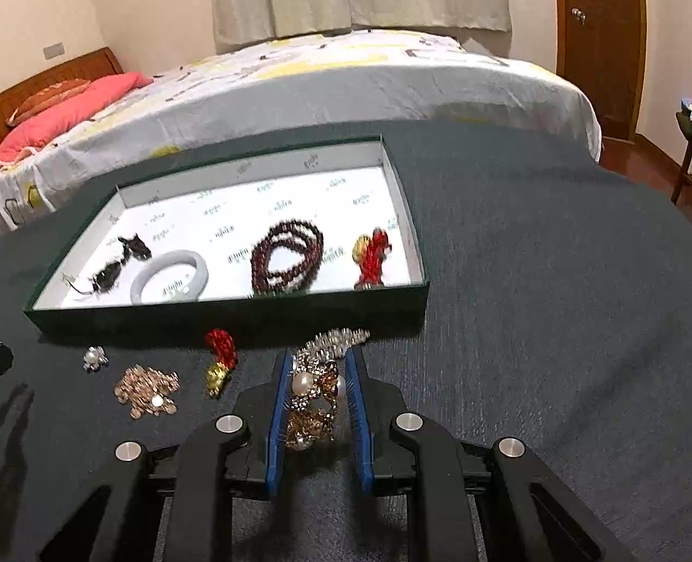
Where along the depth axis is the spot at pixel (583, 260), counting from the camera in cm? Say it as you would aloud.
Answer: twenty-two centimetres
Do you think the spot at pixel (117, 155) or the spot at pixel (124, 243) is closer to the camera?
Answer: the spot at pixel (124, 243)
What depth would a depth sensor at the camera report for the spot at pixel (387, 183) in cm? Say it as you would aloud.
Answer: thirty-one centimetres
